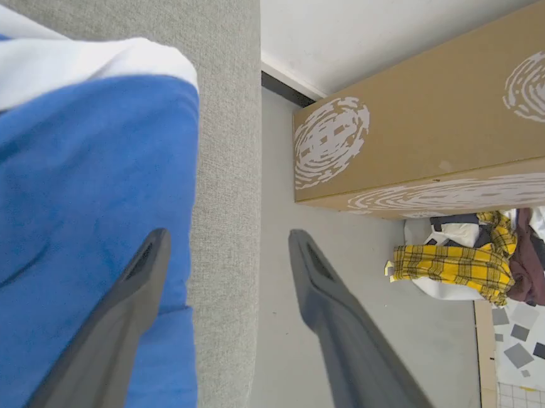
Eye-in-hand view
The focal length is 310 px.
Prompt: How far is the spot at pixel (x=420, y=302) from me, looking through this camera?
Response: 1.306 m

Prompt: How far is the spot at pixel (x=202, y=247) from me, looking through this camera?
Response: 0.185 m

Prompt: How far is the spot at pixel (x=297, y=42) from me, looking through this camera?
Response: 0.669 m

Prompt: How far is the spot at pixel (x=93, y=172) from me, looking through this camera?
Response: 0.120 m

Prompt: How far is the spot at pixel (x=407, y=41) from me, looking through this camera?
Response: 0.680 m

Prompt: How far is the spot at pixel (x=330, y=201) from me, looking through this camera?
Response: 0.870 m

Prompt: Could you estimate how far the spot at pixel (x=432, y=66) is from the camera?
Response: 0.654 m

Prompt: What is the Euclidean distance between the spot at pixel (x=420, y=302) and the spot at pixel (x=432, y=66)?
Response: 0.969 m

